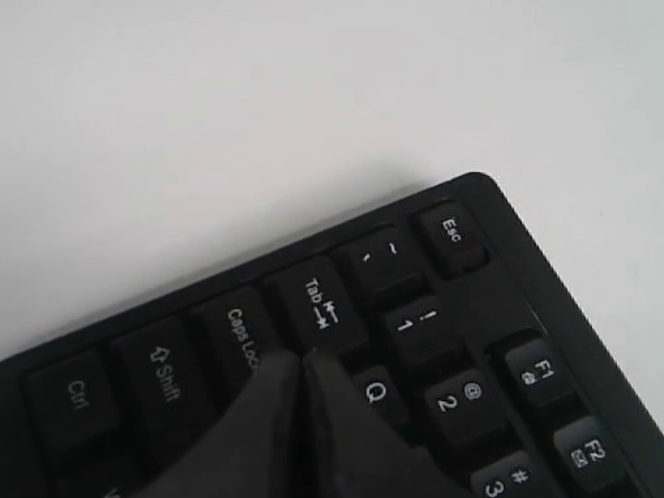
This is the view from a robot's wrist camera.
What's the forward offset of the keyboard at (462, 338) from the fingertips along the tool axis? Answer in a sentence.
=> Ignoring sideways offset, the keyboard at (462, 338) is ahead of the fingertips along the gripper's pointing direction by 1.2 inches.
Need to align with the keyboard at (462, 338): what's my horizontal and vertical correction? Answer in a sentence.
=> The gripper is lined up with the keyboard at (462, 338) once it moves 1.5 inches right and 0.1 inches up.
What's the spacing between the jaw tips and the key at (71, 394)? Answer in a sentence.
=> The gap from the gripper tips to the key at (71, 394) is around 2.1 inches.
